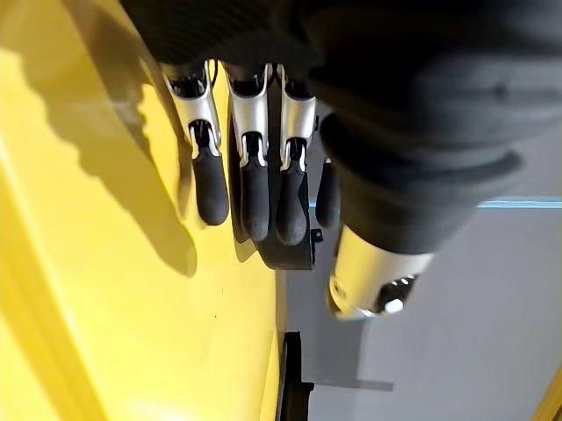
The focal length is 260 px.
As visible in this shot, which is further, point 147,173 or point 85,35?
point 147,173

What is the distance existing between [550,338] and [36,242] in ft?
4.443

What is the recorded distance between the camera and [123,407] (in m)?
0.093

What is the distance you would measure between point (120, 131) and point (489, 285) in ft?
3.491

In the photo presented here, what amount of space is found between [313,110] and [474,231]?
0.856 metres

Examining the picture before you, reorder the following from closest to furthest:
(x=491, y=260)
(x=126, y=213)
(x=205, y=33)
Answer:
1. (x=205, y=33)
2. (x=126, y=213)
3. (x=491, y=260)

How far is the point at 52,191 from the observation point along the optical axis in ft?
0.216

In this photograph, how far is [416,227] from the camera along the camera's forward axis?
0.067 meters

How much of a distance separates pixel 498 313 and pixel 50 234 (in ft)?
3.816

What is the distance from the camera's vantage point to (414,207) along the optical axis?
0.203 feet

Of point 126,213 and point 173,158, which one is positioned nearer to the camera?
point 126,213

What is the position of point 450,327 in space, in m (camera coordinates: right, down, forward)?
(0.556, 0.378, 0.918)

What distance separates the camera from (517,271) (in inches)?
32.61

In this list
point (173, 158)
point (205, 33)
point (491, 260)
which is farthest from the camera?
point (491, 260)

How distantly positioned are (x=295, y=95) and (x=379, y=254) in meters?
0.087

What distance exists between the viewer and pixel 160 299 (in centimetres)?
11.4

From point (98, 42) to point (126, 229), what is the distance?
0.188ft

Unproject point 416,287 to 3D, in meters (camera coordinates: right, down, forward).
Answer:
(0.416, 0.225, 0.865)

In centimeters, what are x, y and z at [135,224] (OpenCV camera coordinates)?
(-5.5, 0.2, 9.6)

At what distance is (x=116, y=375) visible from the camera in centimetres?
9.0

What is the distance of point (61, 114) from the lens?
2.65 inches

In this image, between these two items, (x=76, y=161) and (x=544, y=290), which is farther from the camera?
(x=544, y=290)

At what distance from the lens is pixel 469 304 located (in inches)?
34.73
